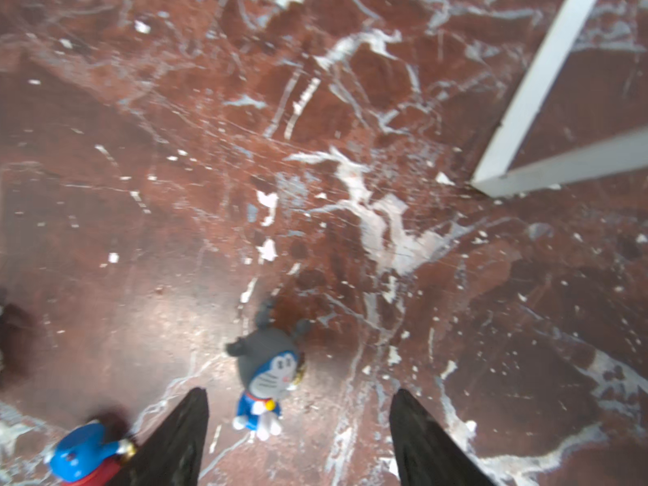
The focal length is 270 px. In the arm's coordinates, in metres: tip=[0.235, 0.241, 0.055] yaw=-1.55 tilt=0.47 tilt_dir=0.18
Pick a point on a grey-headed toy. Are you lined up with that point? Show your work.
Grey-headed toy: at (258, 363)
Spot straight below the gripper: (297, 367)
Error right in the image ≈ -0.016 m
Error up in the image ≈ 0.003 m
Image right, in the arm's axes = (cos(yaw), sin(yaw)) = (cos(-1.55), sin(-1.55)) = (0.021, -1.000)
Image up, in the arm's axes = (-sin(yaw), cos(yaw)) = (1.000, 0.021)
Move = error right × image right + error up × image up = -0.016 × (0.021, -1.000) + 0.003 × (1.000, 0.021) = (0.003, 0.016) m
Goal = tip + move = (0.235, 0.241) + (0.003, 0.016) = (0.238, 0.257) m
Length of the move = √(0.003² + 0.016²) = 0.016 m
Lined up (within 0.02 m)? 0.016 < 0.02, so yes
